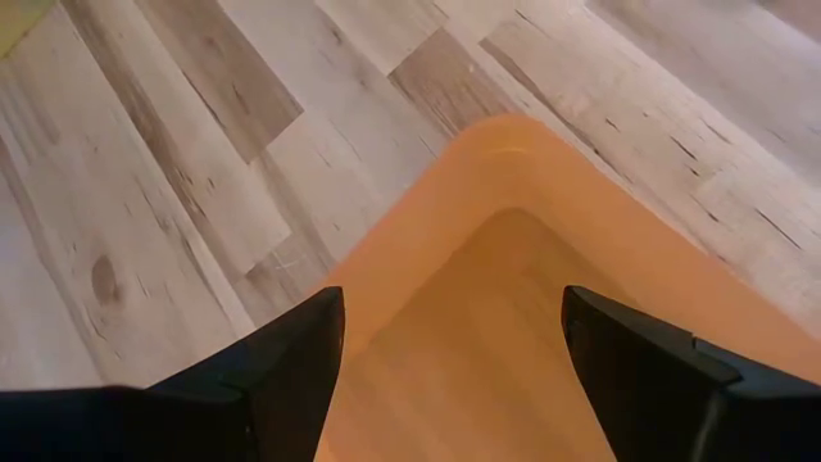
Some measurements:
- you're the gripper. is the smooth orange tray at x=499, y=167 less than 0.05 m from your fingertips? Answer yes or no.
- No
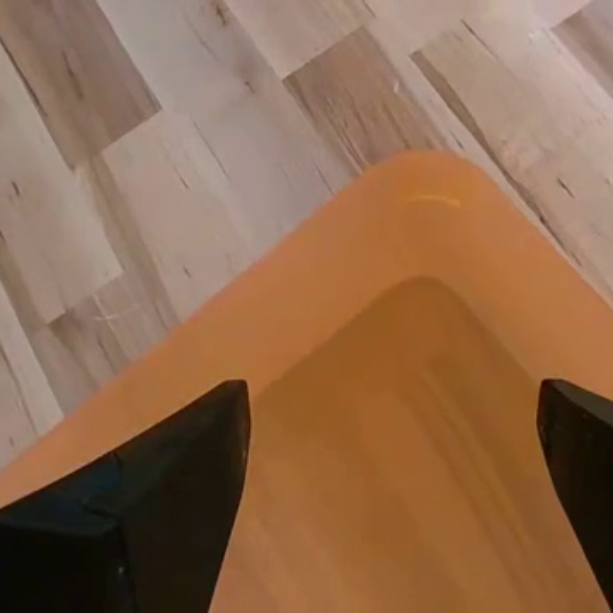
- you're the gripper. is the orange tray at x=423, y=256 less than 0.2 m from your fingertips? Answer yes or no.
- Yes
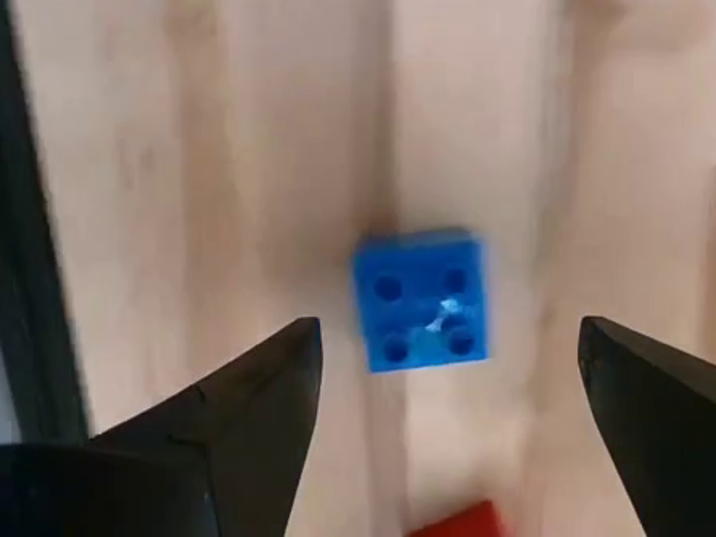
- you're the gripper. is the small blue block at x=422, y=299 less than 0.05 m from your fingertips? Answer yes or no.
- Yes
